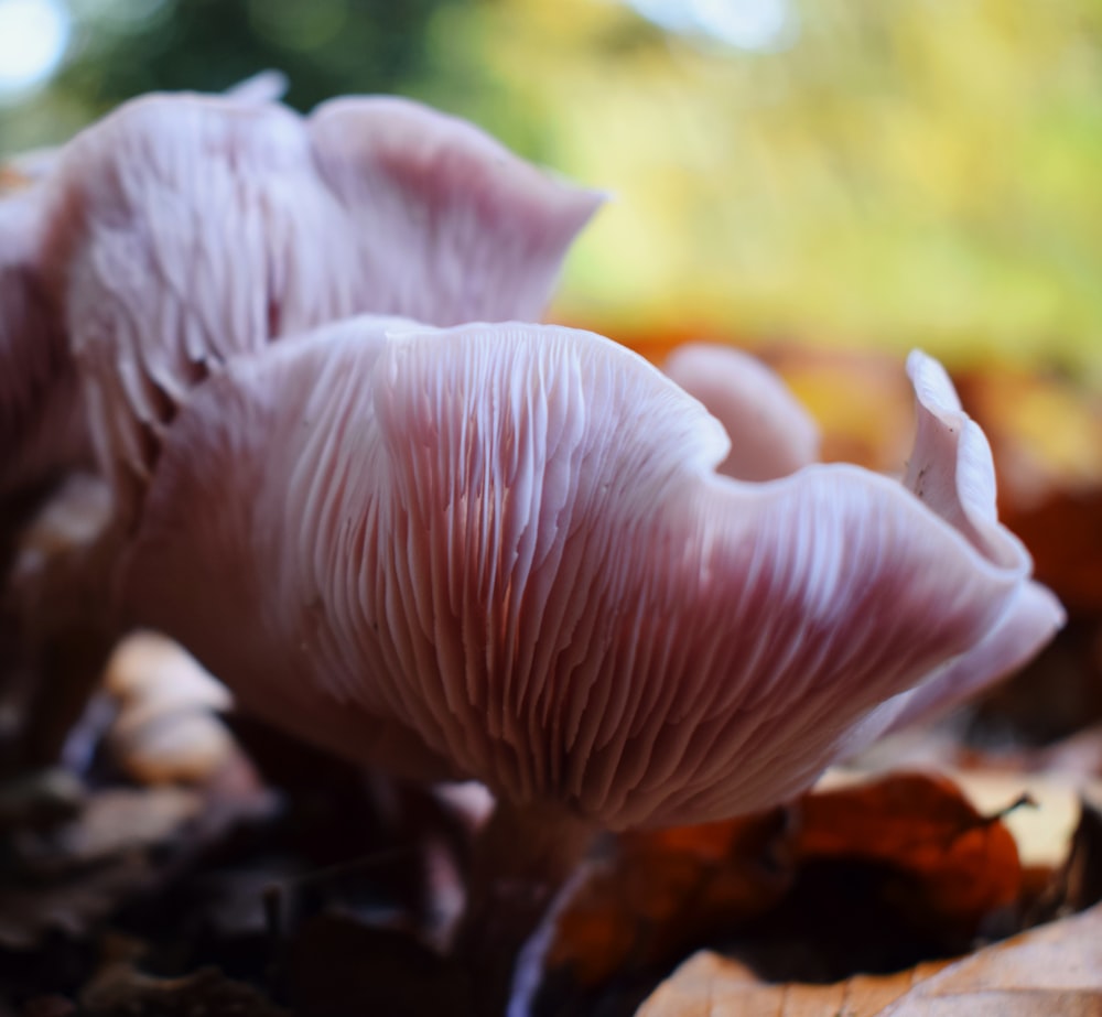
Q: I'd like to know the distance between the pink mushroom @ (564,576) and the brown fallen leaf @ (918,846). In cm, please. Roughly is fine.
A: ~6 cm
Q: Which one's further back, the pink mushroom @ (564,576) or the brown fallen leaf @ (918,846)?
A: the brown fallen leaf
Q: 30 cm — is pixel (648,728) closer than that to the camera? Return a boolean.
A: true
